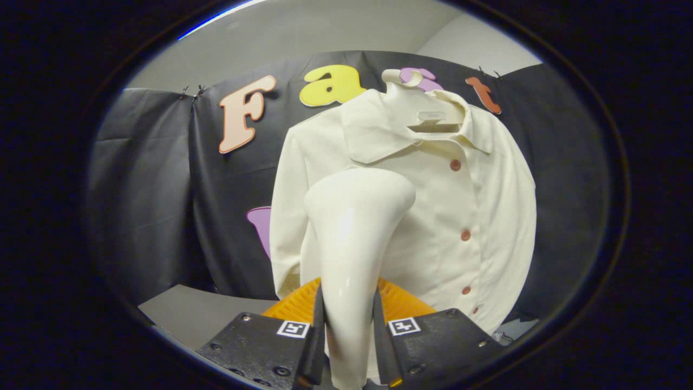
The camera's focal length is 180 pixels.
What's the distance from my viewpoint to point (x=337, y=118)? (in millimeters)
203 mm.

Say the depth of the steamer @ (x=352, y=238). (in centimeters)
11.3 cm.

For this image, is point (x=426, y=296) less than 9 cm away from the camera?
No.

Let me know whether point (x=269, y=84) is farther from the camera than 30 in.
No.

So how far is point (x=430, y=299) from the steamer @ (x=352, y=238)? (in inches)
6.8 in.

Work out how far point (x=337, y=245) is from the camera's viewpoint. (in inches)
4.4 in.

